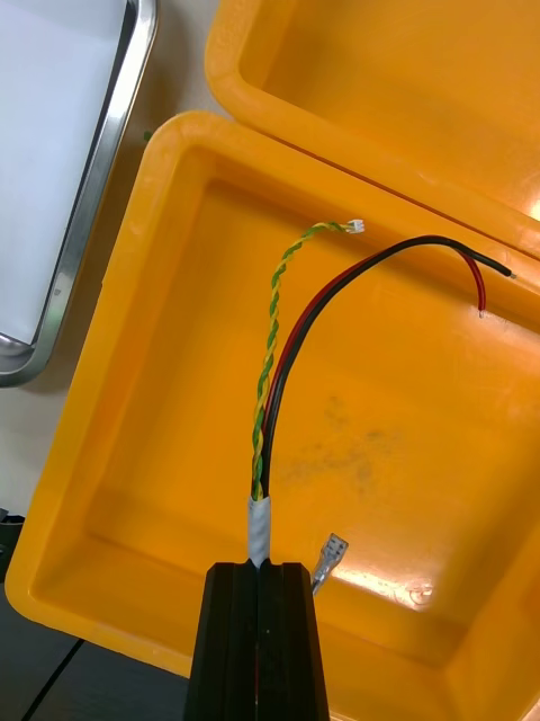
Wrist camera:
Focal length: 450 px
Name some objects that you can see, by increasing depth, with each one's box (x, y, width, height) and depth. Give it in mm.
- orange plastic bin: [206, 0, 334, 257], 253 mm
- silver metal tray: [0, 0, 158, 386], 279 mm
- orange plastic bin: [7, 114, 533, 607], 299 mm

